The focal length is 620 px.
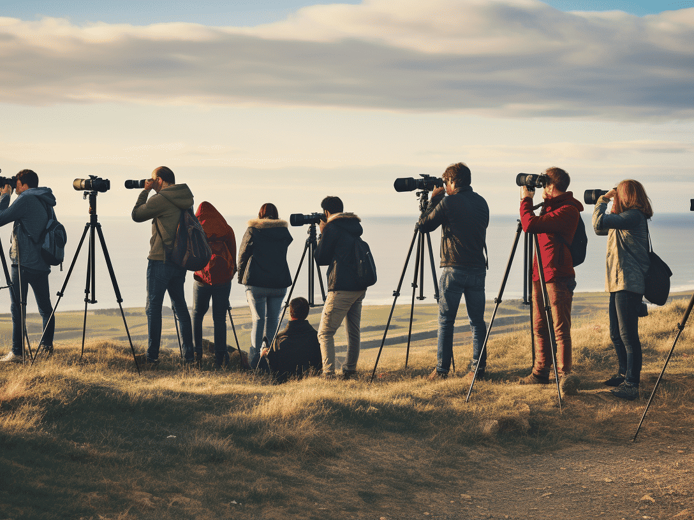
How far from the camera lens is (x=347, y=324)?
7646 mm

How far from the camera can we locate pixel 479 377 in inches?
284

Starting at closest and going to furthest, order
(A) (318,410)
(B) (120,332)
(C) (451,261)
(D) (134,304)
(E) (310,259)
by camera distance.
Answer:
(A) (318,410)
(C) (451,261)
(E) (310,259)
(B) (120,332)
(D) (134,304)

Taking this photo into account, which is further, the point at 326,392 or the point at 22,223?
the point at 22,223

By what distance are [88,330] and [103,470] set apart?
166 feet

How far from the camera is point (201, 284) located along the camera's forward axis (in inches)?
312

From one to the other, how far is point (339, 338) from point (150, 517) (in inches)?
1357

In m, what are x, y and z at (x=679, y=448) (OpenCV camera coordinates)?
(2.83, 1.61, 5.09)

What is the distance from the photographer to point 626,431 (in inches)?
217

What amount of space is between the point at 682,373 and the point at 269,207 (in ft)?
17.7

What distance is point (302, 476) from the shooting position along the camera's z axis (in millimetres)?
4454

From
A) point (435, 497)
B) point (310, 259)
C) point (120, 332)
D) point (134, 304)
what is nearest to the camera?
point (435, 497)

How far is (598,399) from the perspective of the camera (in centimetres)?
620

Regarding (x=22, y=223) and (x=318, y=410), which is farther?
(x=22, y=223)

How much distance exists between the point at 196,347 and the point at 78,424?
3.18 metres

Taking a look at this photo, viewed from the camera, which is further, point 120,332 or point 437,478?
point 120,332

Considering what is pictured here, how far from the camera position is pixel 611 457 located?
195 inches

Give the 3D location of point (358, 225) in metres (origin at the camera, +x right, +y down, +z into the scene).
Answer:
(0.14, -0.41, 7.29)

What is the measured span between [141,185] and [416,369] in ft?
13.8

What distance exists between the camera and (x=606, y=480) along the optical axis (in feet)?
14.8

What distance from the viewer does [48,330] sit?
7.71m

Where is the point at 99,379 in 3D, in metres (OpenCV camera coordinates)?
(-2.58, 1.25, 6.68)

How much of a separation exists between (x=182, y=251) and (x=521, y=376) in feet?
14.2
